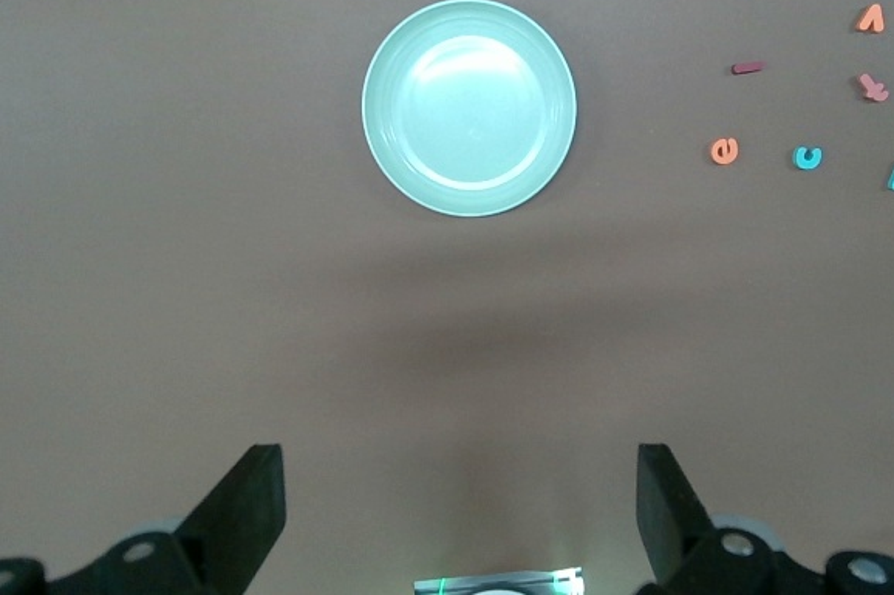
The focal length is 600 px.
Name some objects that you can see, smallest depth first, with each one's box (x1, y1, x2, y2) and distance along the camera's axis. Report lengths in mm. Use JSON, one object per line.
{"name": "orange letter", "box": [857, 3, 885, 32], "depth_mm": 552}
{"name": "orange letter", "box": [710, 138, 739, 165], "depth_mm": 581}
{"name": "blue letter", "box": [793, 147, 823, 170], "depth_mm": 583}

